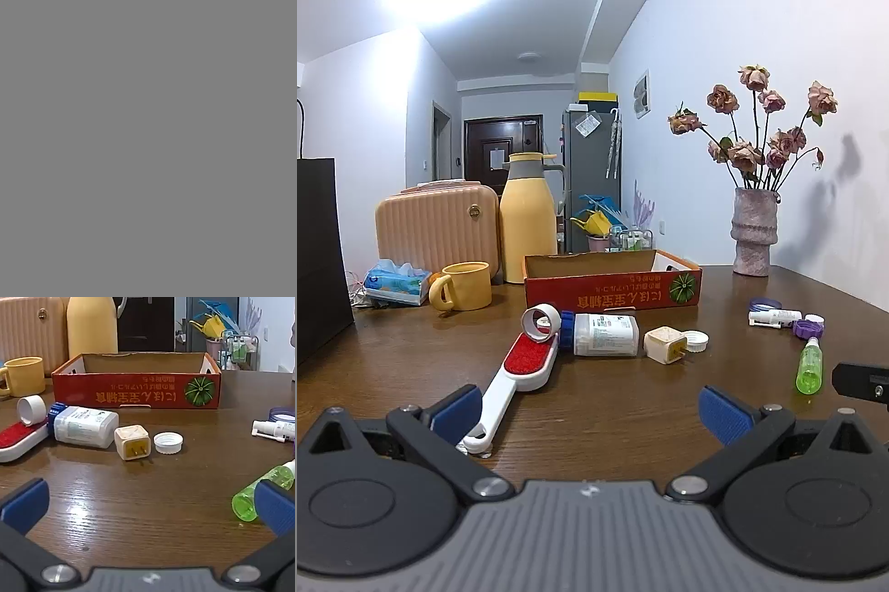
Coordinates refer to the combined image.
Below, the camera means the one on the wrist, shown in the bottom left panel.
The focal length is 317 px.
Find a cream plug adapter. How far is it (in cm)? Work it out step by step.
Location: (133, 443)
Opposite edges: (115, 445), (150, 439)
Span in pixels = sqrt((150 - 115)^2 + (445 - 439)^2) = 36 px
Actual span: about 4.8 cm
Distance = focal length * actual span / span in pixels = 317 * 4.8 / 36 = 42.3 cm
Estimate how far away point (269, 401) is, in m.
0.651
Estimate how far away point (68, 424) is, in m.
0.452
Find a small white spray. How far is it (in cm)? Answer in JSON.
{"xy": [281, 430], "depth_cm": 46.5}
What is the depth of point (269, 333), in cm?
199.3
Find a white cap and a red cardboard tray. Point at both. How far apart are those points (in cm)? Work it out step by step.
White cap: pixel (168, 443), depth: about 44.3 cm
Red cardboard tray: pixel (137, 394), depth: about 60.3 cm
Gap across the image: about 9.1 cm
Depth gap = 60.3 - 44.3 = 16.0 cm
Total distance = sqrt(gap across the image^2 + depth gap^2) = sqrt(9.1^2 + 16.0^2) = 18.4 cm
